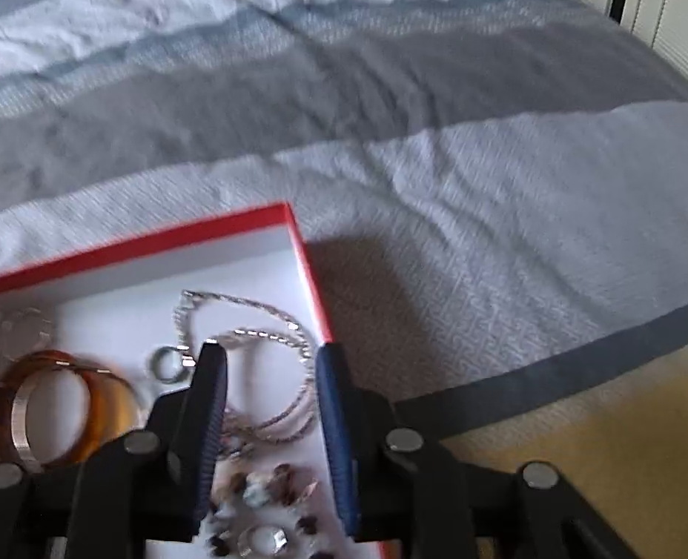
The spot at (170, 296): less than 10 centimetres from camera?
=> no
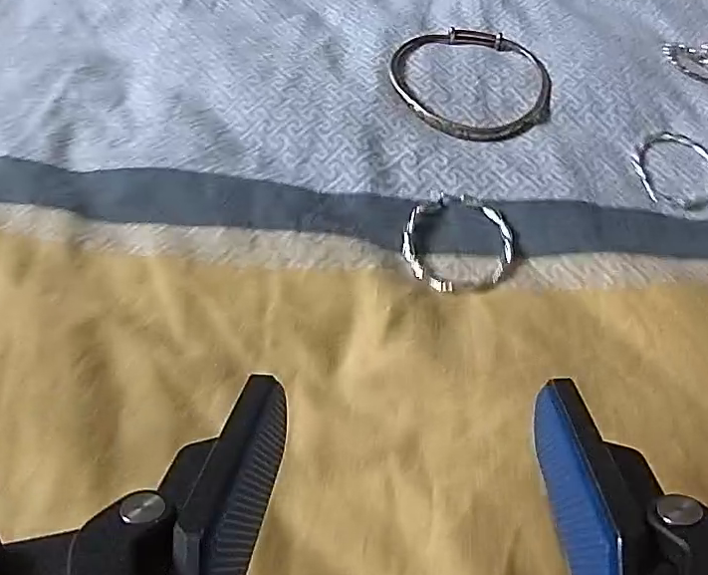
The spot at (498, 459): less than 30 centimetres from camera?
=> yes
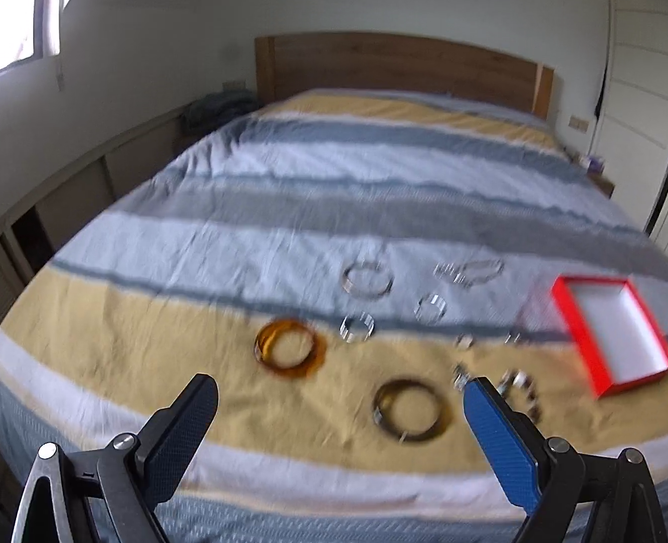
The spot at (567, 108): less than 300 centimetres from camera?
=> yes
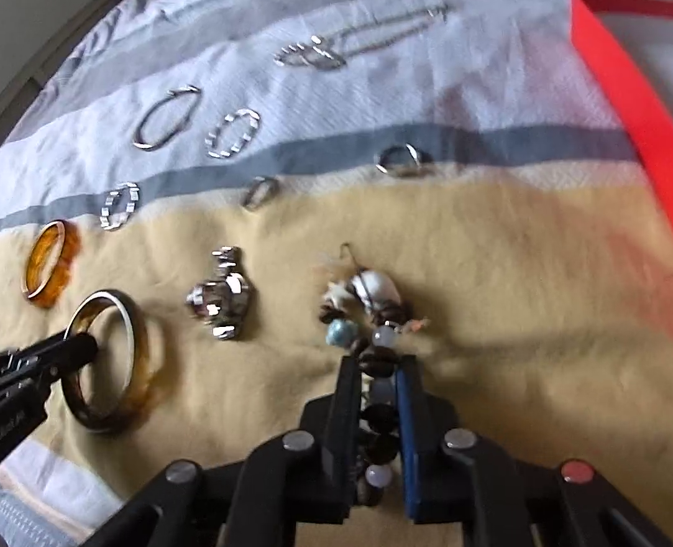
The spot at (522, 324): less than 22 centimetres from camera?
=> yes
